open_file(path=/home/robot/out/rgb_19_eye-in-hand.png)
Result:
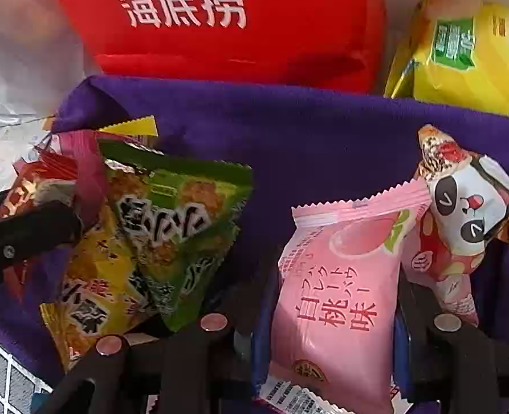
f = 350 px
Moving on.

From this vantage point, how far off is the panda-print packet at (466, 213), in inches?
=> 4.5
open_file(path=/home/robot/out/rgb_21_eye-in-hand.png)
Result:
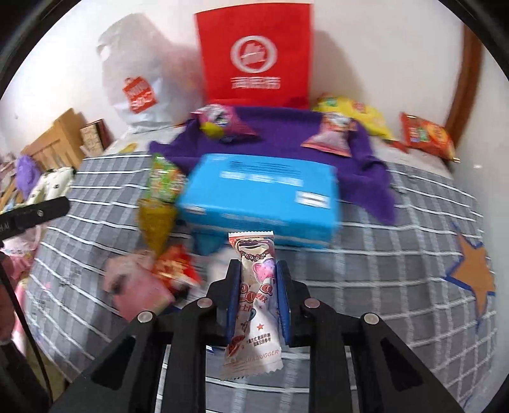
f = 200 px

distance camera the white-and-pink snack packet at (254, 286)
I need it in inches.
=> 4.1
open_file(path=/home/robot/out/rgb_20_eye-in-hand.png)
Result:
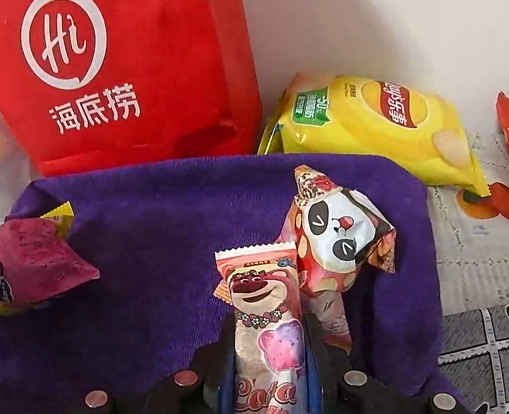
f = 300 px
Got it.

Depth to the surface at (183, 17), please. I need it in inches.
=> 5.5
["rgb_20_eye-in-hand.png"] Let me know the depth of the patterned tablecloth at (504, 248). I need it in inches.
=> 6.5
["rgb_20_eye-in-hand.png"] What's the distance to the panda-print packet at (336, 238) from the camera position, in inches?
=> 4.8
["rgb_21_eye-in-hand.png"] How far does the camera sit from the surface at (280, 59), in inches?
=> 11.2
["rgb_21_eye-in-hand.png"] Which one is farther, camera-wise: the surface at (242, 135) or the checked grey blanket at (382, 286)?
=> surface at (242, 135)
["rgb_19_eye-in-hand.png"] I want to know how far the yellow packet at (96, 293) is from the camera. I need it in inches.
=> 5.7
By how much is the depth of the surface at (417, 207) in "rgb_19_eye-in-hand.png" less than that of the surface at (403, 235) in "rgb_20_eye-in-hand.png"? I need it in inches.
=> 2.1
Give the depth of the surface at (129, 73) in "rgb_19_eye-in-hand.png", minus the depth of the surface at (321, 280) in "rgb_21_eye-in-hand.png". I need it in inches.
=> 2.6
